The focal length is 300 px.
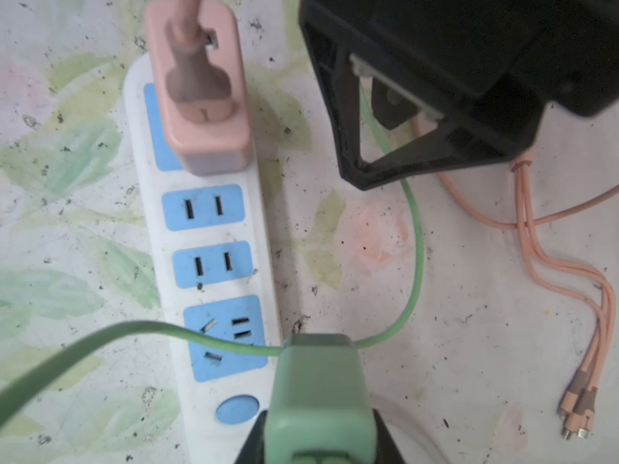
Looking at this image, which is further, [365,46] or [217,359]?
[217,359]

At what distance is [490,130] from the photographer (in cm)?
7.3

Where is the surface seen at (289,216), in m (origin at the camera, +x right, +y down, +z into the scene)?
(-0.011, -0.008, 0.174)

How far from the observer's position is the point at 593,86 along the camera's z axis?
0.051m

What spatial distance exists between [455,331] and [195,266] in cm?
17.0

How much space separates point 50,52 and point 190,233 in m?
0.104

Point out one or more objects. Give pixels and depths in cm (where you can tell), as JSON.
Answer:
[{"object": "green plug", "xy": [319, 389], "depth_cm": 7.3}, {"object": "power strip", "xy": [200, 440], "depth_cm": 13.8}, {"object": "green cord", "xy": [419, 248]}]

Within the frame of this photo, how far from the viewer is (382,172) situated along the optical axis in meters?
0.126

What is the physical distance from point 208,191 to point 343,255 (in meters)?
0.084

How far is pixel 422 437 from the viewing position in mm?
193

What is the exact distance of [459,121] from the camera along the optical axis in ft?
0.248

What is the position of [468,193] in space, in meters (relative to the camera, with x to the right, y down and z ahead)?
(0.106, -0.023, 0.198)

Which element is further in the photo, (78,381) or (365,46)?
(78,381)

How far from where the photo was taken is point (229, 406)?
14.0 centimetres

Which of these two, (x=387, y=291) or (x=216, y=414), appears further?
(x=387, y=291)

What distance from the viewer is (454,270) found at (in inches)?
7.76

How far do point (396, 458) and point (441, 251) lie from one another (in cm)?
15.0

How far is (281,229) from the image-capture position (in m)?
0.173
